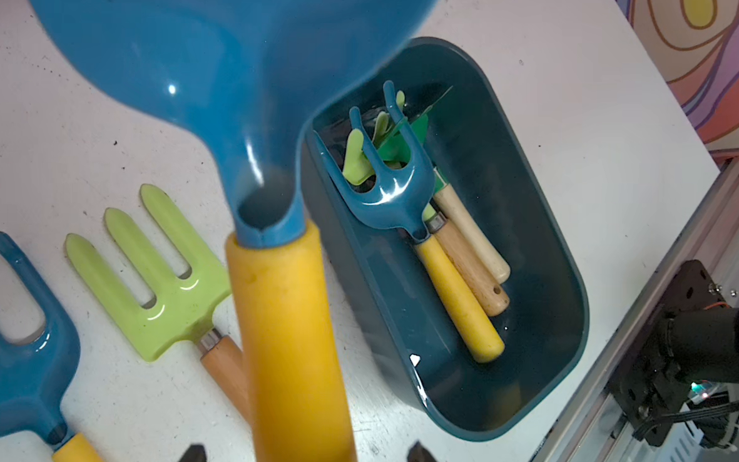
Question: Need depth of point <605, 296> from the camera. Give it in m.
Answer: 0.451 metres from the camera.

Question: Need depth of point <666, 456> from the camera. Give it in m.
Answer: 0.436 metres from the camera.

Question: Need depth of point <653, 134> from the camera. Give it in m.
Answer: 0.551 metres from the camera.

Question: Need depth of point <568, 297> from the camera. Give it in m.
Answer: 0.343 metres from the camera.

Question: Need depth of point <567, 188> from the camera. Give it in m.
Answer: 0.459 metres from the camera.

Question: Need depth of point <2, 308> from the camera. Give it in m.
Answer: 0.206 metres from the camera.

